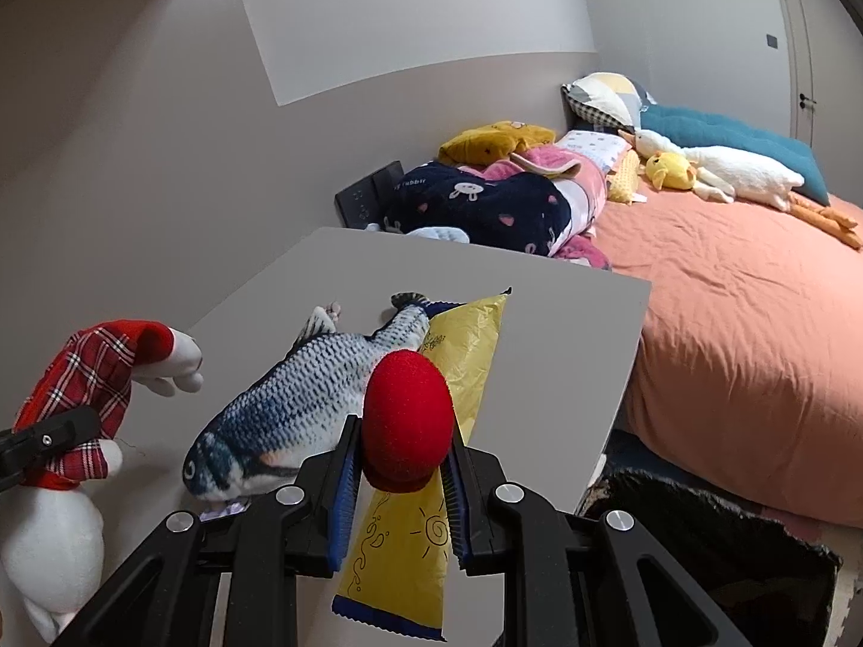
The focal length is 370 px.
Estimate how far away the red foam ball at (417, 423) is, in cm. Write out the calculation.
True size ≈ 2.5 cm
Opposite edges: (363, 417), (454, 427)
Apparent size = √((454 - 363)² + (427 - 417)²) = 92 px
Depth = focal length × true size / apparent size = 370 × 2.5 / 92 = 10.1 cm
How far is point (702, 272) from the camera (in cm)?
66.5
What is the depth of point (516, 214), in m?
0.490
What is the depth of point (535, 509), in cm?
6.9
